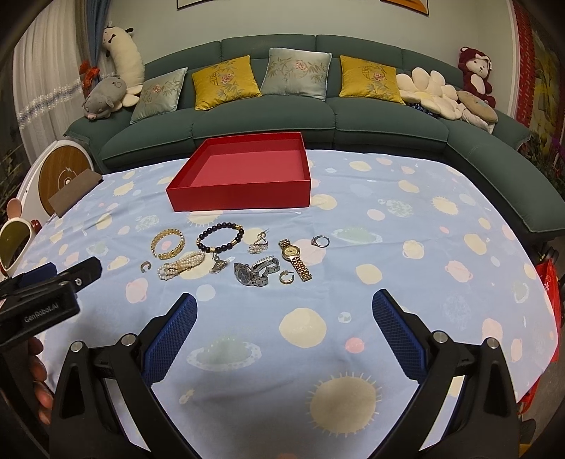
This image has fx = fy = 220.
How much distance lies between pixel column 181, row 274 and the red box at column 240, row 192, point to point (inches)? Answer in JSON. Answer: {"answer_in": 5.9}
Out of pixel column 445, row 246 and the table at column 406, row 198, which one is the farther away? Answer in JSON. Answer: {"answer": "table at column 406, row 198"}
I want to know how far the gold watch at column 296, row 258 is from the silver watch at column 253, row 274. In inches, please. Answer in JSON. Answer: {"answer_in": 2.3}
